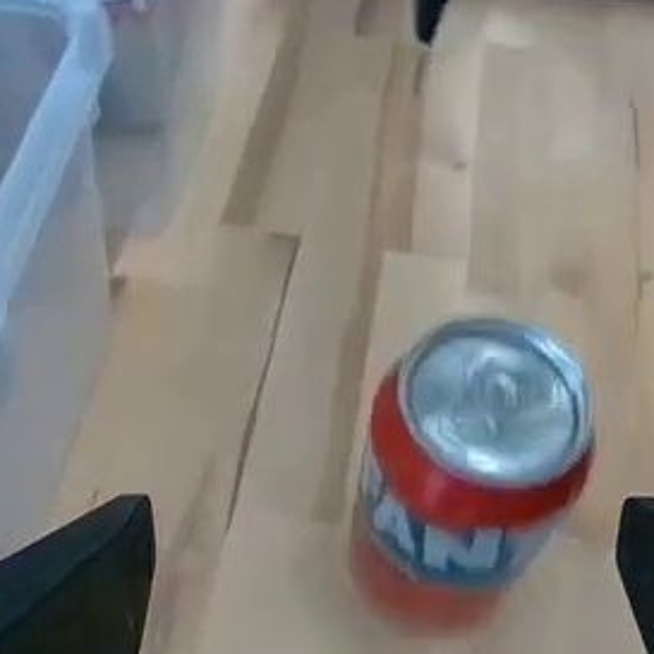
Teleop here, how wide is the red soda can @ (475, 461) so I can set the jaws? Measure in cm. ~6.2 cm
